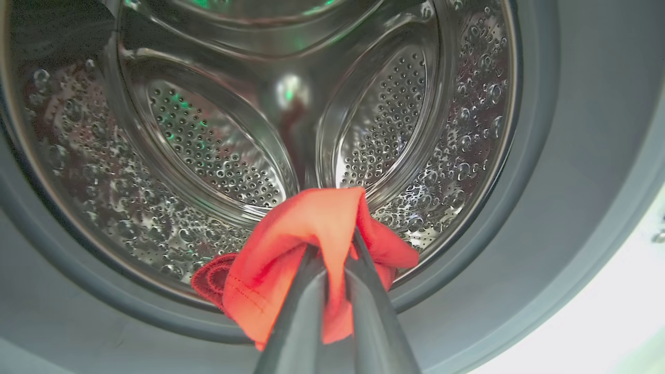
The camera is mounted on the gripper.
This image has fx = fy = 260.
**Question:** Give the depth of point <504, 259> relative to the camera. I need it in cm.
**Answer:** around 13.2 cm

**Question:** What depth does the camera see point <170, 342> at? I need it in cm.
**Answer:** around 16.2 cm

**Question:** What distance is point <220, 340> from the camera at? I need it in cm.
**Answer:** around 17.5 cm

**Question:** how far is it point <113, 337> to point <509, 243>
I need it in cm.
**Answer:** around 22.7 cm

